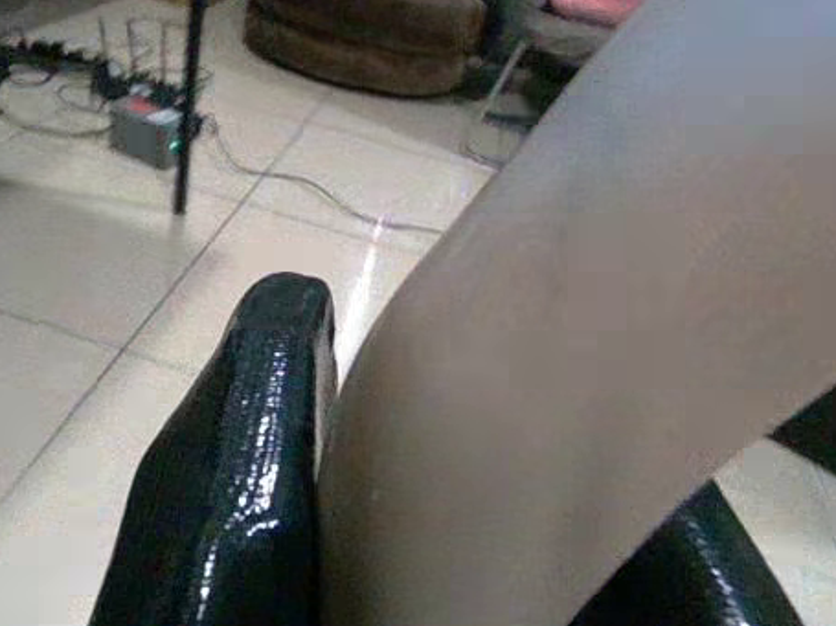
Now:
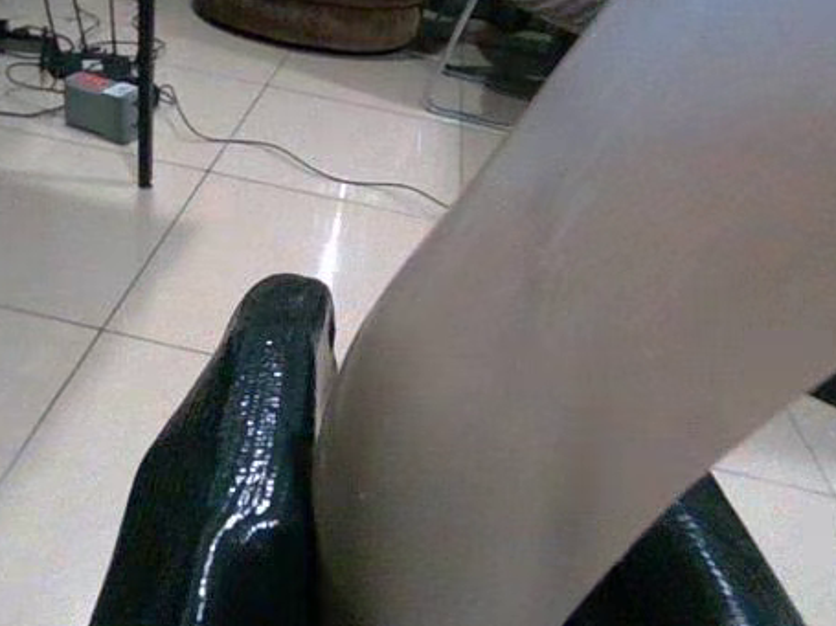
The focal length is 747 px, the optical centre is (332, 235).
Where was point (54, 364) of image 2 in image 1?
[73, 379]
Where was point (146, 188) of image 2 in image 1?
[180, 214]
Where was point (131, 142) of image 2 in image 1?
[170, 168]
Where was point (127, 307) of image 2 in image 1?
[150, 329]
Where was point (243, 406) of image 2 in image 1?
on the gripper
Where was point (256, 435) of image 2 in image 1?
on the gripper
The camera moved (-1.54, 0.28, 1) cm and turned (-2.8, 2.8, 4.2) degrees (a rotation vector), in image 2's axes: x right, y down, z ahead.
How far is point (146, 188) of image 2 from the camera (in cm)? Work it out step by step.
In image 1: (180, 214)
Lens distortion: small
With the camera's turn undone = (180, 214) rotated by (2.8, -2.8, -4.2) degrees = (139, 190)
Parallax in x = 139 - 146 = -7 px, too small to triangulate
Estimated depth ~ 132.9 cm
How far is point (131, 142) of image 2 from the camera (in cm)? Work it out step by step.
In image 1: (170, 168)
Lens distortion: small
With the camera's turn undone = (170, 168) rotated by (2.8, -2.8, -4.2) degrees = (124, 144)
Parallax in x = 124 - 131 = -7 px, too small to triangulate
Estimated depth ~ 146.6 cm
